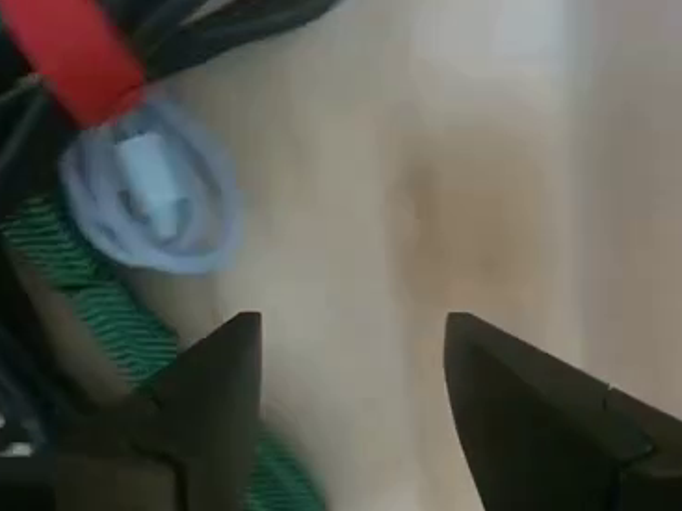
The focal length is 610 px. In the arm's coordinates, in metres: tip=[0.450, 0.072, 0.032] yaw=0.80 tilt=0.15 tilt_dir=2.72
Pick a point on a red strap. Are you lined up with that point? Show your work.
Red strap: at (65, 34)
Spot straight below the gripper: (348, 270)
Gap right in the picture ≈ -0.048 m
Gap up in the picture ≈ 0.051 m
Picture right, in the arm's axes = (cos(yaw), sin(yaw)) = (cos(0.80), sin(0.80)) = (0.697, 0.717)
Picture up, in the arm's axes = (-sin(yaw), cos(yaw)) = (-0.717, 0.697)
Move = gap right × picture right + gap up × picture up = -0.048 × (0.697, 0.717) + 0.051 × (-0.717, 0.697) = (-0.070, 0.001) m
Target = tip + move = (0.450, 0.072) + (-0.070, 0.001) = (0.380, 0.073) m
Distance to move = √((-0.070)² + 0.001²) = 0.070 m
Lined up (within 0.02 m)? 0.070 ≥ 0.02, so no
